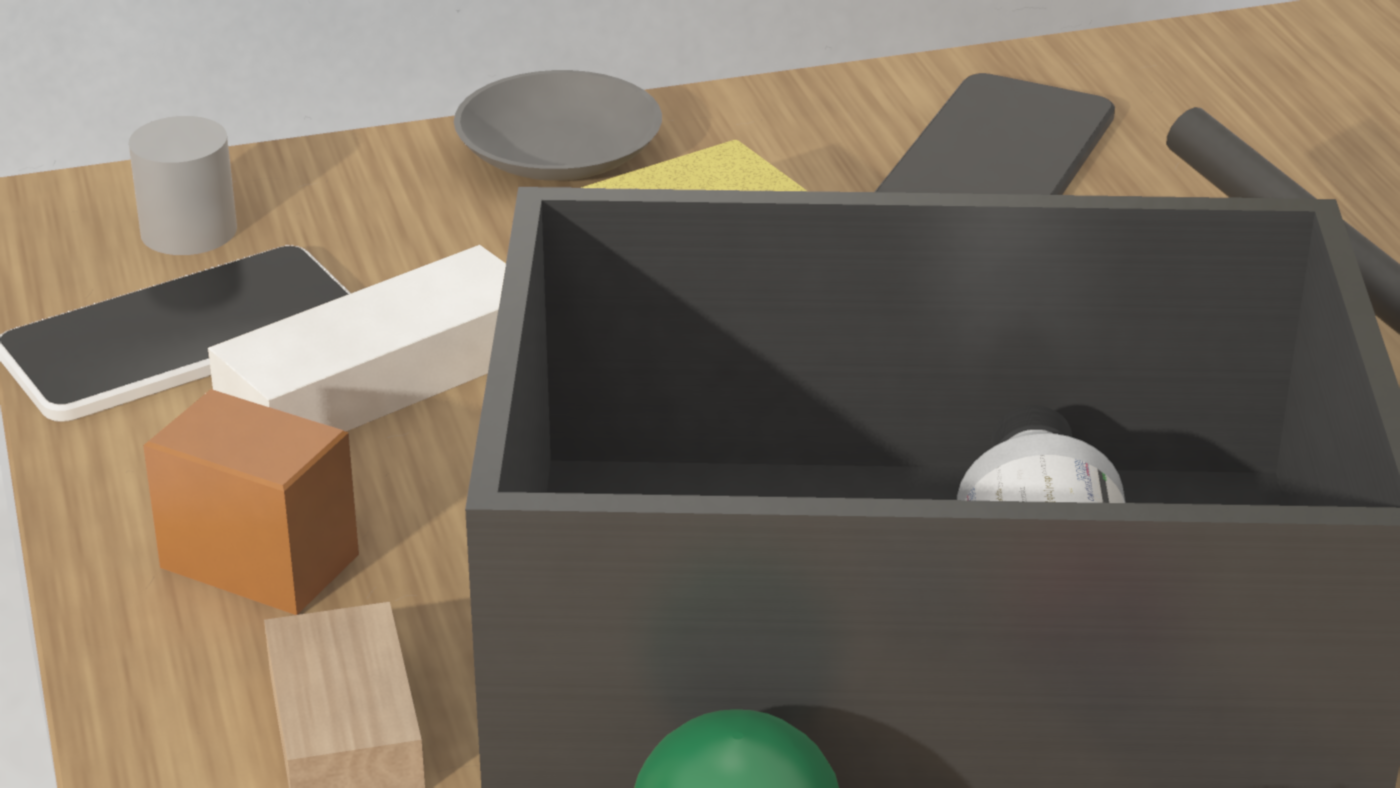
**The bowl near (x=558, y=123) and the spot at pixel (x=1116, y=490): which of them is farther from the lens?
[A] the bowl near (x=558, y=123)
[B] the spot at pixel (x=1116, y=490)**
A

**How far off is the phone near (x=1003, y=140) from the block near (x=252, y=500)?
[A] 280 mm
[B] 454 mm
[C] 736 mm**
B

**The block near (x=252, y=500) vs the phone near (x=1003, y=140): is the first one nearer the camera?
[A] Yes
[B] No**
A

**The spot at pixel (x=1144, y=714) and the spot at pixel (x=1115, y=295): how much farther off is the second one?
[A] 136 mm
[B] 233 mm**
A

